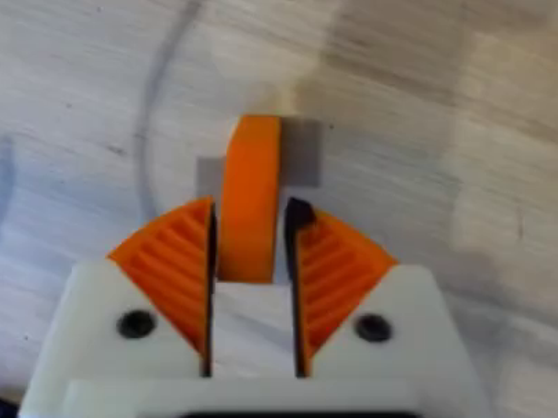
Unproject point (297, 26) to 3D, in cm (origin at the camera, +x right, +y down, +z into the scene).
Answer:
(0.8, -8.1, 22.2)

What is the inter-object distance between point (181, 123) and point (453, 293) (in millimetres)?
164

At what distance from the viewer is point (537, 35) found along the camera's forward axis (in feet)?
0.718

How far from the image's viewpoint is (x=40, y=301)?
0.952 ft

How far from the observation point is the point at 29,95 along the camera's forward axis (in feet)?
0.790

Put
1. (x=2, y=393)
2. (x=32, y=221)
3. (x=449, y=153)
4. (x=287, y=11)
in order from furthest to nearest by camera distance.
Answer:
(x=2, y=393)
(x=32, y=221)
(x=449, y=153)
(x=287, y=11)

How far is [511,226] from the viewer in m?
0.254

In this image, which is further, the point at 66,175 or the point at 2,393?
the point at 2,393

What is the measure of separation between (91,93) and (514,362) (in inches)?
10.35

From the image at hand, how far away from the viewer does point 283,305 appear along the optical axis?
0.919ft

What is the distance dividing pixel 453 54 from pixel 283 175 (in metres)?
0.093

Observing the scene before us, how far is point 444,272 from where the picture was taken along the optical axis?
0.266m

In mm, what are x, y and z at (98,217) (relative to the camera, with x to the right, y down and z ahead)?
(-97, 4, 266)

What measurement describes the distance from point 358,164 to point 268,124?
1.95 inches

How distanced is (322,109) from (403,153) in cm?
4.4

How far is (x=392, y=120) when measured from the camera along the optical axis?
23.6cm

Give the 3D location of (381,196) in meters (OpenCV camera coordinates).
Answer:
(0.050, -0.006, 0.251)

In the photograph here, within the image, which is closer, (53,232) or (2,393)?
(53,232)

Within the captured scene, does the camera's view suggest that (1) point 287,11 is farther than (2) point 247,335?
No

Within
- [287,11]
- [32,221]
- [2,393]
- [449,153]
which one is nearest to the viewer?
[287,11]

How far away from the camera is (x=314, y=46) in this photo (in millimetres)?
225

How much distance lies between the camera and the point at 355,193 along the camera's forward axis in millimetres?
252

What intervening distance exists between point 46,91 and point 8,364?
182 millimetres
